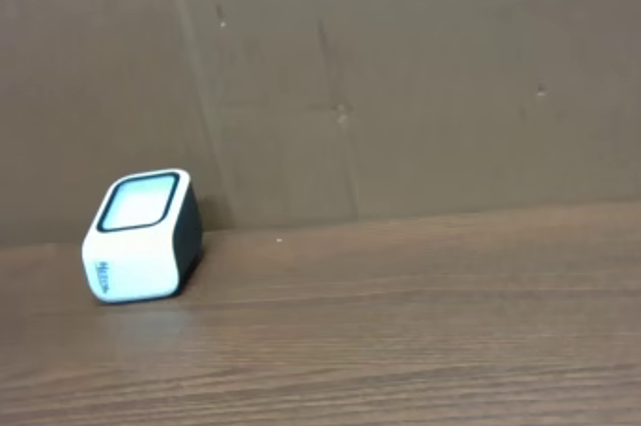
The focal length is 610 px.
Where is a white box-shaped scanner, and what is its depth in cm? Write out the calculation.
Position in the image: (141, 251)
Edge pixels: (84, 242), (201, 229)
Size in the image = √((201 - 84)² + (242 - 229)²) = 118 px
Physical size ≈ 11.2 cm
Depth = focal length × physical size / size in the image = 610 × 11.2 / 118 = 57.9 cm
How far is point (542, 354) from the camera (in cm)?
40.0
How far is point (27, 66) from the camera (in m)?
0.67
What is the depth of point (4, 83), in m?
0.69
